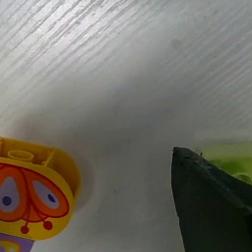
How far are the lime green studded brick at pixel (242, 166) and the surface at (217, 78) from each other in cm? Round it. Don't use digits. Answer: four centimetres
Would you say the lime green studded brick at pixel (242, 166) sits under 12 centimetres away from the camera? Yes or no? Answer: no
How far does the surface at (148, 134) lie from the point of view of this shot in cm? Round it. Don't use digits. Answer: twenty-one centimetres
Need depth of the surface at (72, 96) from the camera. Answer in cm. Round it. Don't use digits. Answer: twenty centimetres
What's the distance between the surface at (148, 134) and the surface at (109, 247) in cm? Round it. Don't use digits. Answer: seven centimetres
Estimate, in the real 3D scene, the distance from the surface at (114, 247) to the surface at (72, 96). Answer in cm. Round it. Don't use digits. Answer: nine centimetres
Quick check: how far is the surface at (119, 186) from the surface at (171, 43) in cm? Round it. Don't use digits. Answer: eight centimetres
